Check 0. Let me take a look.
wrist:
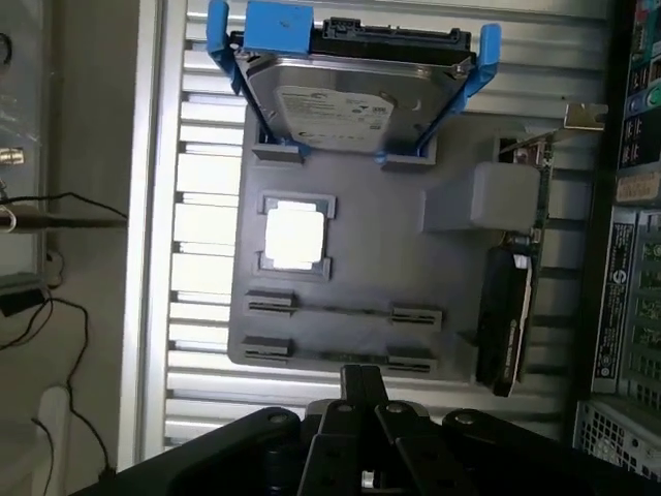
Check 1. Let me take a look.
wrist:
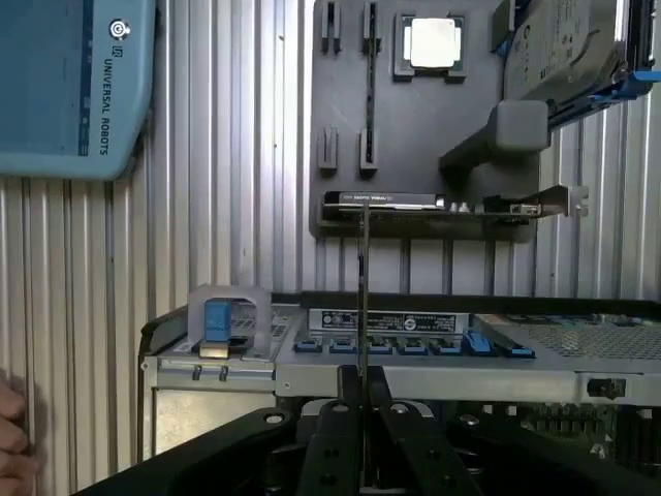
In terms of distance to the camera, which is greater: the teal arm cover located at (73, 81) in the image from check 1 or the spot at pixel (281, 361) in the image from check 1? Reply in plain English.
Checking the teal arm cover located at (73, 81) in the image from check 1 against the spot at pixel (281, 361) in the image from check 1, the farther from the camera turns out to be the teal arm cover located at (73, 81) in the image from check 1.
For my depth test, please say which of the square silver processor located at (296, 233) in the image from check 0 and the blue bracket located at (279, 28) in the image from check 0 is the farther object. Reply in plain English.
Checking the square silver processor located at (296, 233) in the image from check 0 against the blue bracket located at (279, 28) in the image from check 0, the farther from the camera turns out to be the square silver processor.
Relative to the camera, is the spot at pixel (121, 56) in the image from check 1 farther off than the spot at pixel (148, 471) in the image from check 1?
yes
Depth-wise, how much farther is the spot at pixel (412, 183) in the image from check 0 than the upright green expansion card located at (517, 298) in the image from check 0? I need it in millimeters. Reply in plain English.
Relative to the camera, the spot at pixel (412, 183) in the image from check 0 is deeper than the upright green expansion card located at (517, 298) in the image from check 0 by 69 mm.
